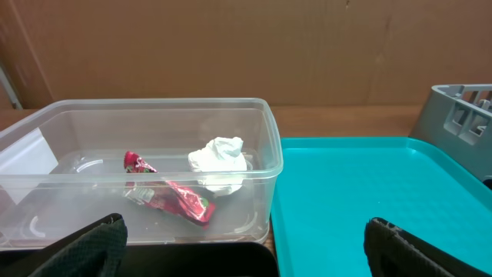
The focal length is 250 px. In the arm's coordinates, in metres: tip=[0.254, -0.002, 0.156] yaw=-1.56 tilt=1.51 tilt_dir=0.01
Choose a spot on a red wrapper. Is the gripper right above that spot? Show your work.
Red wrapper: at (173, 198)
Going straight down, the gripper lands: below the image
Error right in the image: about -0.068 m
Error up in the image: about 0.114 m
Image right, in the arm's axes = (cos(yaw), sin(yaw)) = (cos(-1.56), sin(-1.56)) = (0.011, -1.000)
Image up, in the arm's axes = (-sin(yaw), cos(yaw)) = (1.000, 0.011)
Move = error right * image right + error up * image up = -0.068 * (0.011, -1.000) + 0.114 * (1.000, 0.011) = (0.113, 0.069) m
Goal = tip + move = (0.254, -0.002) + (0.113, 0.069) = (0.367, 0.067) m
Distance to move = sqrt(0.113^2 + 0.069^2) = 0.132 m
Lined up (within 0.02 m)? 0.132 >= 0.02, so no
